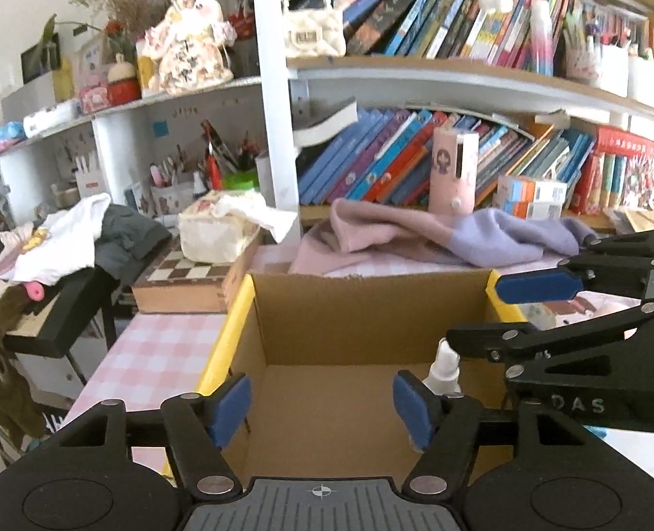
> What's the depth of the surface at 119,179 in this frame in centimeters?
~72.1 cm
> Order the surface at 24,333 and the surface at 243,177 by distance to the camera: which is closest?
the surface at 24,333
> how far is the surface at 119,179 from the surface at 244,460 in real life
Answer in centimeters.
~71.0 cm
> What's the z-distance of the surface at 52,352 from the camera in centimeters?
~42.9 cm
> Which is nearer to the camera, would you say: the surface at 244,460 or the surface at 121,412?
the surface at 121,412
